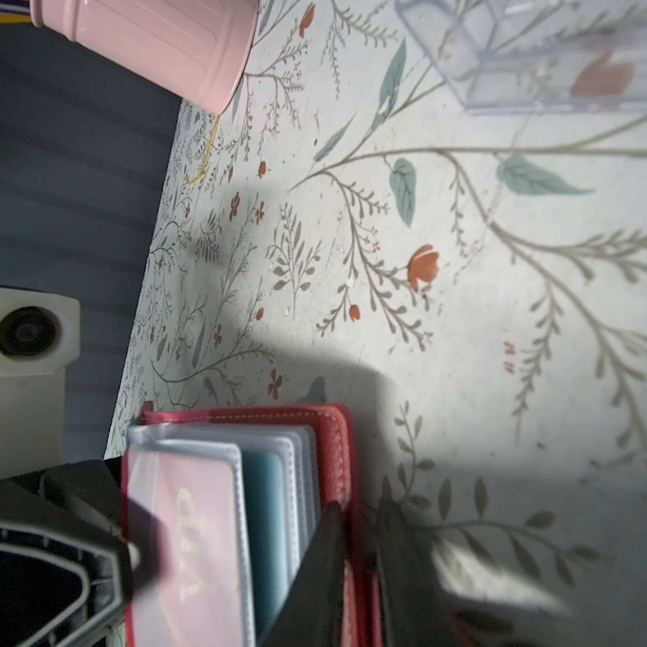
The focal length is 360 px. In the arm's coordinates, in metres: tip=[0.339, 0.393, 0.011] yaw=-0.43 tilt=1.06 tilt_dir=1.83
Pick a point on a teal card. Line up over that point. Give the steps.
Teal card: pixel (265, 532)
Where the gripper would land: (368, 524)
Gap right in the picture ~ -0.018 m
Gap up in the picture ~ -0.002 m
Picture right, in the arm's axes = (cos(yaw), sin(yaw)) = (cos(-0.43), sin(-0.43)) = (0.909, -0.417)
Picture up, in the arm's axes = (-sin(yaw), cos(yaw)) = (0.417, 0.909)
Move = gap right * picture right + gap up * picture up = -0.018 * (0.909, -0.417) + (-0.002) * (0.417, 0.909) = (-0.017, 0.006) m
Target = tip + move = (0.339, 0.393) + (-0.017, 0.006) = (0.322, 0.399) m
Distance to move = sqrt((-0.017)**2 + 0.006**2) = 0.018 m
Already lined up (within 0.02 m)? 0.018 < 0.02, so yes
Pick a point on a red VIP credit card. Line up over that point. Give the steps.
Red VIP credit card: pixel (195, 549)
Where the gripper would land: (368, 524)
Gap right in the picture ~ -0.043 m
Gap up in the picture ~ -0.010 m
Picture right, in the arm's axes = (cos(yaw), sin(yaw)) = (cos(-0.43), sin(-0.43)) = (0.909, -0.417)
Picture up, in the arm's axes = (-sin(yaw), cos(yaw)) = (0.417, 0.909)
Move = gap right * picture right + gap up * picture up = -0.043 * (0.909, -0.417) + (-0.010) * (0.417, 0.909) = (-0.043, 0.009) m
Target = tip + move = (0.339, 0.393) + (-0.043, 0.009) = (0.296, 0.402) m
Distance to move = sqrt((-0.043)**2 + 0.009**2) = 0.044 m
Already lined up (within 0.02 m)? 0.044 >= 0.02, so no
